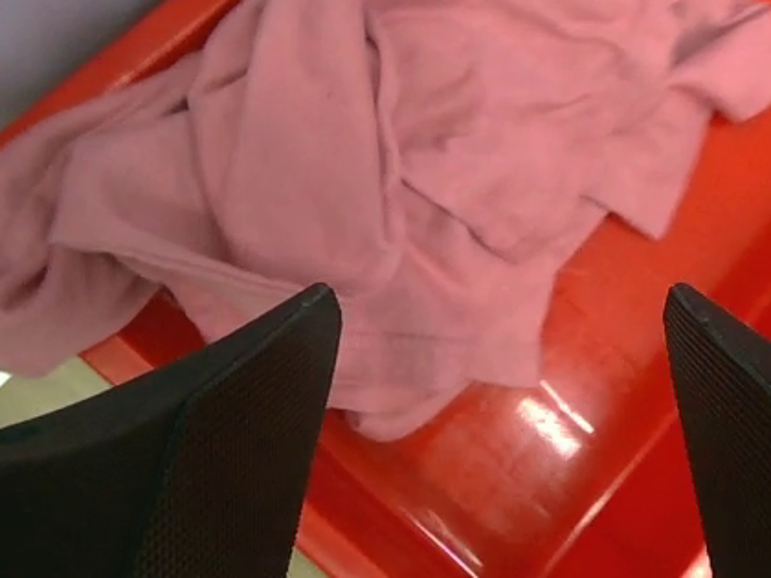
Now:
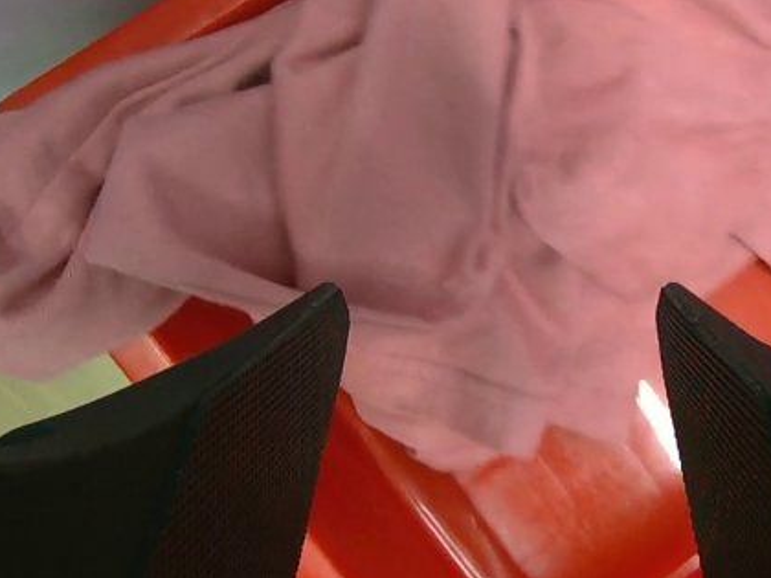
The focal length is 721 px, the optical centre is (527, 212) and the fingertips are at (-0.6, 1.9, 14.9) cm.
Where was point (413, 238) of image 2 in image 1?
[325, 214]
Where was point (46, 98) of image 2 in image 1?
[6, 147]
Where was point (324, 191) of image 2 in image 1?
[243, 181]
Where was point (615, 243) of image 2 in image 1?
[492, 208]
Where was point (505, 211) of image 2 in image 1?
[397, 189]
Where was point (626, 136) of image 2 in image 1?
[482, 117]
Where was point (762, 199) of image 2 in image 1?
[601, 161]
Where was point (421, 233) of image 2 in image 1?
[331, 209]
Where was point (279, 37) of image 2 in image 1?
[189, 79]
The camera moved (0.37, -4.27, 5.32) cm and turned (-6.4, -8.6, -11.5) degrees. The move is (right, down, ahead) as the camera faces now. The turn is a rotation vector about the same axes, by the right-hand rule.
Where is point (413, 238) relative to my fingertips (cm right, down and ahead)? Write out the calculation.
Match in image 1: (325, 214)
Lens distortion: small
Corrected for the turn = (325, 214) rotated by (6.4, 8.6, 11.5) degrees = (448, 106)
Disparity in y = 106 - 238 = -132 px
Pixels from centre = 106 - 212 = -106 px
Depth = (focal length * move down - pixels from centre * move ahead) / disparity = (721 * (-4.27) - (-106) * 5.32) / (-132) = (-3078.67 - (-563.92)) / (-132) = -2514.75 / (-132) = 19.1 cm
Right of the camera = (x - centre x) * depth / focal length = (413 - 527) * 19.1 / 721 = -3.0 cm
Down from the camera = (y - centre y) * depth / focal length = (238 - 212) * 19.1 / 721 = 0.7 cm
From the fingertips = (right, down, depth) - fingertips = (-3.0, 0.7, 19.1) - (-0.6, 1.9, 14.9) = (-2.4, -1.2, 4.2) cm
Between the fingers? no
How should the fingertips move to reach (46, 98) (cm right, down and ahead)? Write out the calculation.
Match in image 1: (6, 147)
Lens distortion: small
Corrected for the turn = (6, 147) rotated by (6.4, 8.6, 11.5) degrees = (174, -12)
Disparity in x = 174 - 46 = 128 px
Pixels from centre = 174 - 527 = -353 px
Depth = (focal length * move right - pixels from centre * move ahead) / disparity = (721 * 0.37 - (-353) * 5.32) / 128 = (266.77 - (-1877.96)) / 128 = 2144.73 / 128 = 16.8 cm
Right of the camera ≈ -11.4 cm
Down from the camera ≈ -2.7 cm
From the fingertips = (right, down, depth) - fingertips = (-11.4, -2.7, 16.8) - (-0.6, 1.9, 14.9) = (-10.8, -4.6, 1.9) cm
Between the fingers? no
